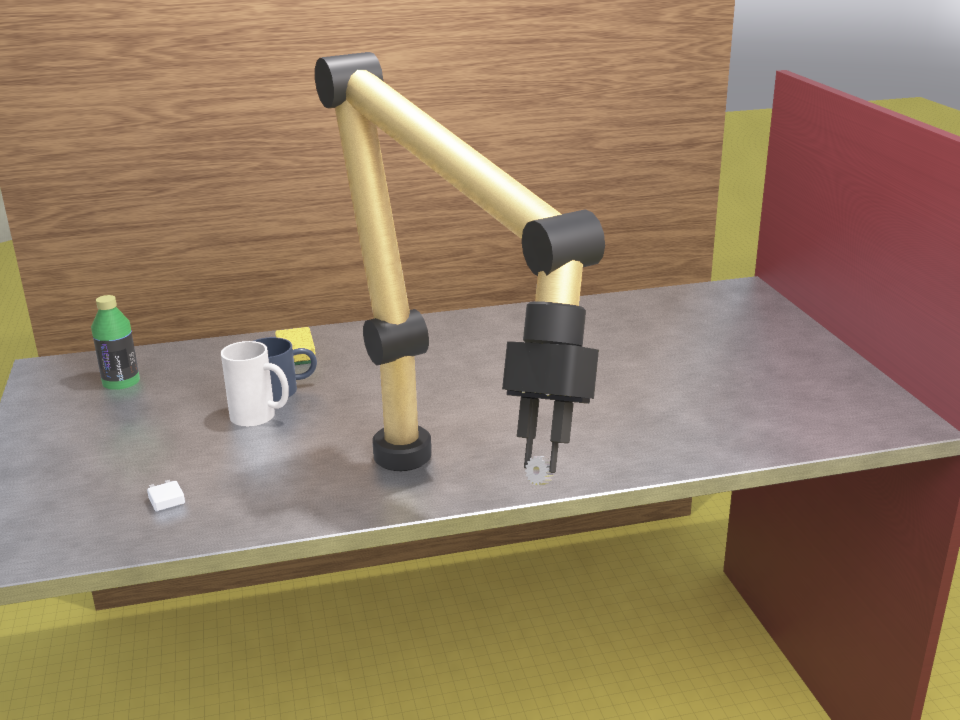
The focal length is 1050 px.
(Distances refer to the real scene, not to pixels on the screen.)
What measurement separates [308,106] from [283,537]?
0.975 m

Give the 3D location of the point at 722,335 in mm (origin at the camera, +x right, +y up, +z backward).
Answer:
(434, 44, -1888)

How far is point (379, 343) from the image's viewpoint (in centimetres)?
141.2

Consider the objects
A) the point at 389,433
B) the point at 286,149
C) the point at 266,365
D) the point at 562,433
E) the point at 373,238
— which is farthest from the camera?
the point at 286,149

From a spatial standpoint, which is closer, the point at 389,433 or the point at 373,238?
the point at 373,238

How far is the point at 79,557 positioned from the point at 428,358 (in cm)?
69.3

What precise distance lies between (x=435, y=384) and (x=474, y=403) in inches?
3.67

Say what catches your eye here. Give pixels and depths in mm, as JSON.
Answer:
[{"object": "bottle", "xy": [114, 346], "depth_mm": 1706}, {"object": "charger", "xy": [165, 495], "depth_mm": 1422}]

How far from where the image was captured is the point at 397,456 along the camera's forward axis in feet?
4.870

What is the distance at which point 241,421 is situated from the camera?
1620mm

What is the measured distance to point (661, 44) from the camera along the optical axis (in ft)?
7.002

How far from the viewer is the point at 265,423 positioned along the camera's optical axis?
1630mm

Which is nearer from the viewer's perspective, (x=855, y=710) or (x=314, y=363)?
(x=314, y=363)

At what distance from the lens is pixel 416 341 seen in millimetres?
1430

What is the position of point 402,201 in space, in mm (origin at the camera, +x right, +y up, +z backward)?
(-158, 323, -2147)

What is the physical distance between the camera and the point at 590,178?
222.3 centimetres

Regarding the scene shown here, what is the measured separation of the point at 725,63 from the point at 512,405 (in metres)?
0.973

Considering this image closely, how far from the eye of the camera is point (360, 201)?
1.390 meters
